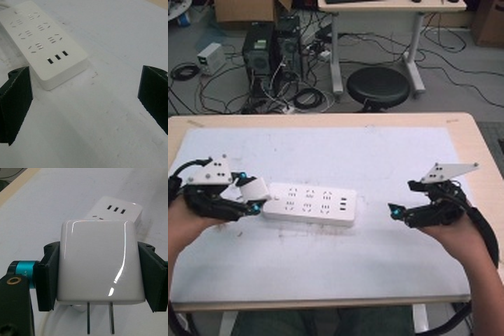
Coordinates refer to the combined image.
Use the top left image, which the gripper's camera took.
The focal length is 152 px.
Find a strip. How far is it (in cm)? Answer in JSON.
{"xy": [42, 43], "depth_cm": 26.0}
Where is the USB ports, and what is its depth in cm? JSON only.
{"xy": [58, 56], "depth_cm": 24.1}
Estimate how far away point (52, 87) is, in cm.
24.1
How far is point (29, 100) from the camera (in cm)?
11.2
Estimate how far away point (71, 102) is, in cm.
23.1
